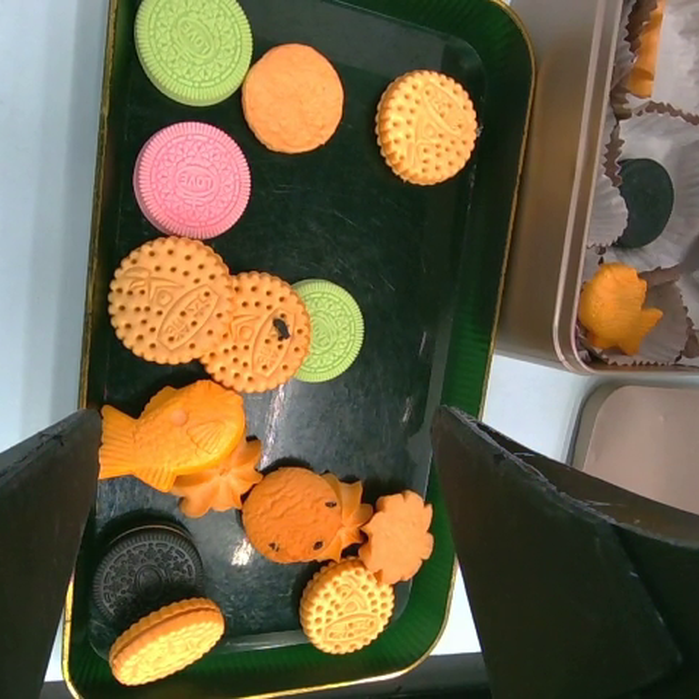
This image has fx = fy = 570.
<question>After turning the printed photo 360 degrees, which side of the orange fish is the dark cookie on, right or left?</question>
<answer>right</answer>
<question>Scanning this photo from bottom to top, which of the orange fish or the dark cookie do you reach last?</question>
<answer>the dark cookie</answer>
<question>Suppose you stand behind the camera facing the same way. Which shoulder, left or right, is the dark cookie closer to?</question>
<answer>right</answer>
